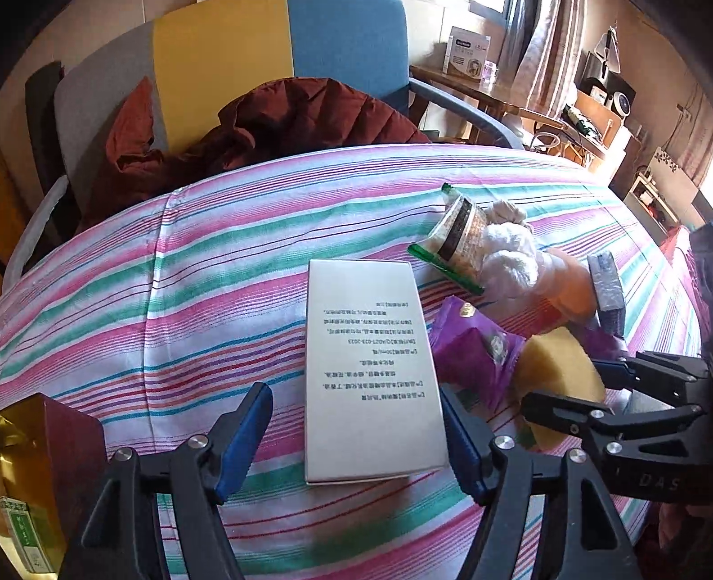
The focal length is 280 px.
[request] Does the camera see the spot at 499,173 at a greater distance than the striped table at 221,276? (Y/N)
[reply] Y
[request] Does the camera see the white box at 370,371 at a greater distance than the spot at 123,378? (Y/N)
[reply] N
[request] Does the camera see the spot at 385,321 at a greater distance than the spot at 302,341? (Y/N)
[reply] N
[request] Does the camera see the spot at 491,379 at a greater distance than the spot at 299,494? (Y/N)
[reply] Y
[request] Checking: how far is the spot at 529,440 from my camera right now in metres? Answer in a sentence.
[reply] The camera is separated from the spot at 529,440 by 0.130 m.
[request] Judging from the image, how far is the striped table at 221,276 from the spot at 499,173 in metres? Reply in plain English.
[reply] Straight-line distance, the striped table at 221,276 to the spot at 499,173: 0.371 m.
